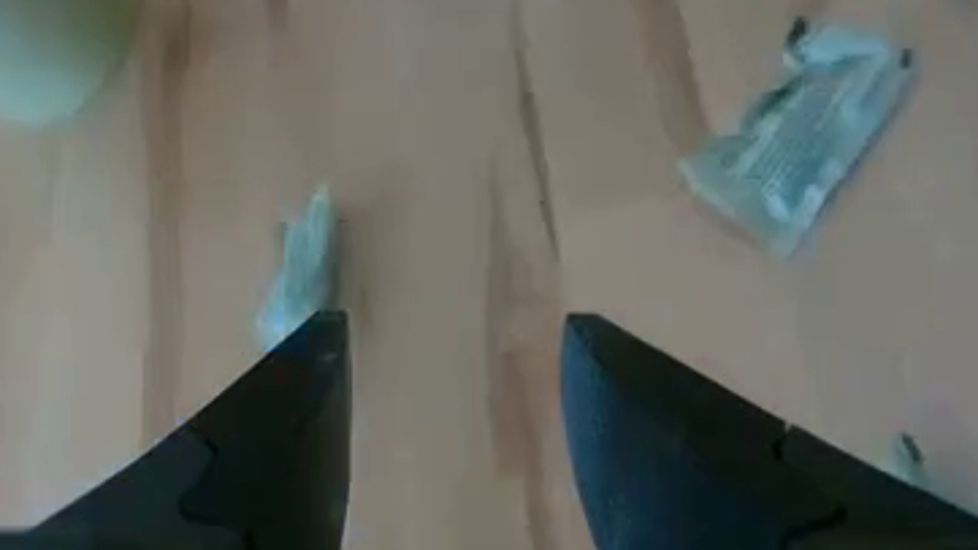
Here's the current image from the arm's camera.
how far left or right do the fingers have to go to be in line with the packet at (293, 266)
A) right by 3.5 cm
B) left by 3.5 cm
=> B
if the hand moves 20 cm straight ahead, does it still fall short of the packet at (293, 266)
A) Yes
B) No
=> B
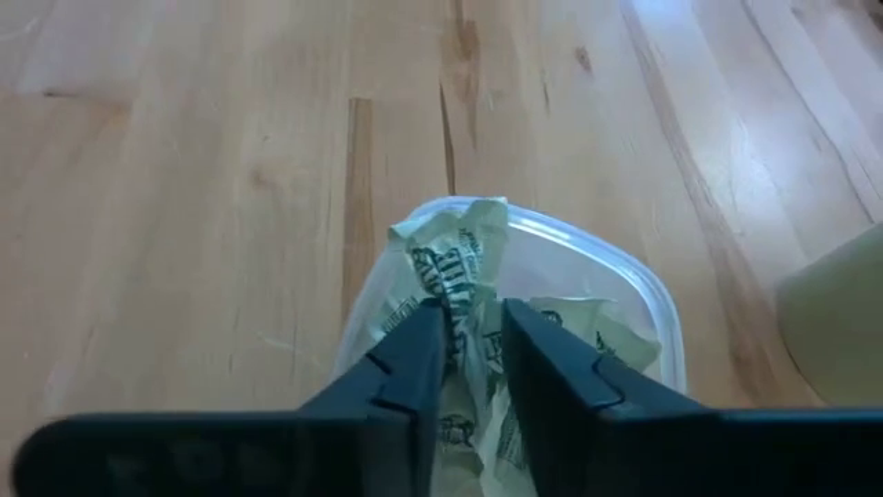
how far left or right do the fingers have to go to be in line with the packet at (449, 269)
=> left by 0.8 cm
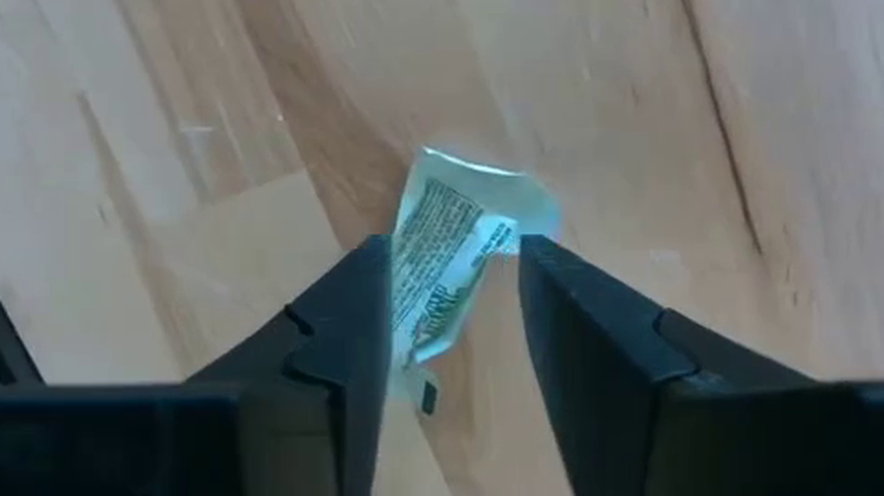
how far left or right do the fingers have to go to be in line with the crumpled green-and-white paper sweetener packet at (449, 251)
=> left by 0.3 cm
